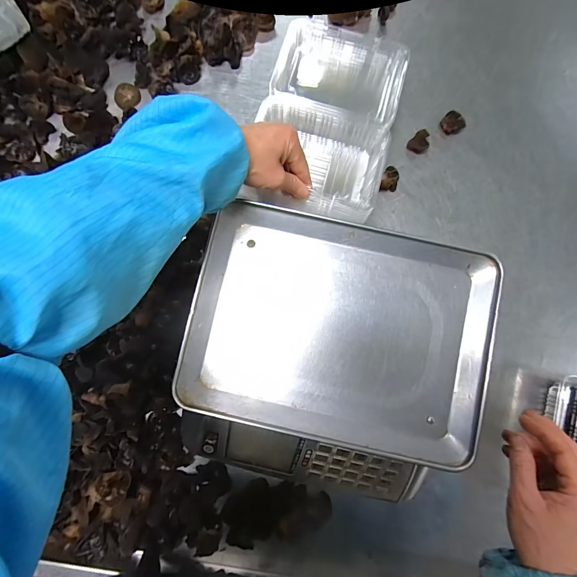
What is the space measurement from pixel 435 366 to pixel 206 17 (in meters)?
0.577

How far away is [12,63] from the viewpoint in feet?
1.532

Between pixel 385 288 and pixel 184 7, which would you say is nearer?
pixel 385 288

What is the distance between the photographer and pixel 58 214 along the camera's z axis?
8.11 inches

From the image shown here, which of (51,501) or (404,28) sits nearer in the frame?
(51,501)

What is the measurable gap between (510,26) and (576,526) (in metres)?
0.647

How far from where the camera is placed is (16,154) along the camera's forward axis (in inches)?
18.15

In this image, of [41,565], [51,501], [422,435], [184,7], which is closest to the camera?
[51,501]

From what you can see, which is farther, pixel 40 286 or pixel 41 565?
pixel 41 565

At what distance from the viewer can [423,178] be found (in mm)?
486

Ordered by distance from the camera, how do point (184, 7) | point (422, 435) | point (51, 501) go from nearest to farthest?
point (51, 501) → point (422, 435) → point (184, 7)

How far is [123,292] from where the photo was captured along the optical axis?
24.8cm

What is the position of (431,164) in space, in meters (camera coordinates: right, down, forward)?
(0.213, -0.184, 0.485)

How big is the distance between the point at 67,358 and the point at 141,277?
8.60 inches

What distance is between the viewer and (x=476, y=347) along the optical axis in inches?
14.08

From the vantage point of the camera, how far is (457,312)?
0.371 m

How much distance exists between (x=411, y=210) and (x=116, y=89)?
46.7 centimetres

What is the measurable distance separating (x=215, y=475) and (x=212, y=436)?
0.083 meters

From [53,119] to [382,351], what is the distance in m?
0.563

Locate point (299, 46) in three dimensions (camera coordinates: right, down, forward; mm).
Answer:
(16, -342, 460)

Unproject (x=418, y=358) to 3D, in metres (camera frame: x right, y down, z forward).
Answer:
(0.146, 0.079, 0.366)

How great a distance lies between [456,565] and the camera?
1.455ft

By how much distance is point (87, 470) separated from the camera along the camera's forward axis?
402 mm
